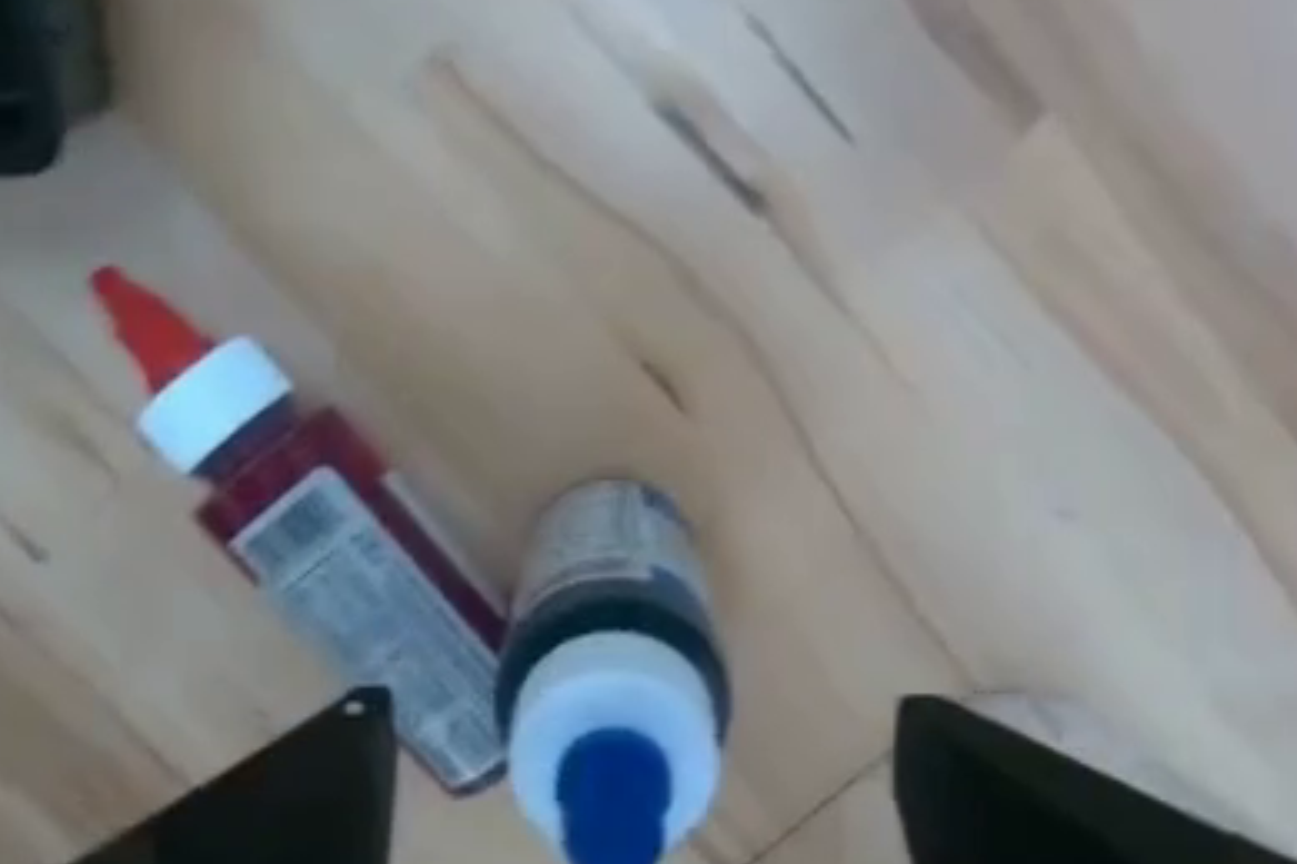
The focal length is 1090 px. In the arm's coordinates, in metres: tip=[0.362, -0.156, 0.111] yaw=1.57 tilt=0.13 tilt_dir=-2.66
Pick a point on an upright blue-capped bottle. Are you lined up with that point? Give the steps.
Upright blue-capped bottle: pixel (611, 698)
Spot straight below the gripper: (640, 617)
Offset right in the image ≈ -0.003 m
Offset up in the image ≈ -0.007 m
Image right, in the arm's axes = (cos(yaw), sin(yaw)) = (cos(1.57), sin(1.57)) = (0.001, 1.000)
Image up, in the arm's axes = (-sin(yaw), cos(yaw)) = (-1.000, 0.001)
Move = offset right × image right + offset up × image up = -0.003 × (0.001, 1.000) + (-0.007) × (-1.000, 0.001) = (0.007, -0.003) m
New position = tip + move = (0.362, -0.156) + (0.007, -0.003) = (0.369, -0.159) m
Distance to move = √(0.007² + (-0.003)²) = 0.008 m
Lined up (within 0.02 m)? 0.008 < 0.02, so yes
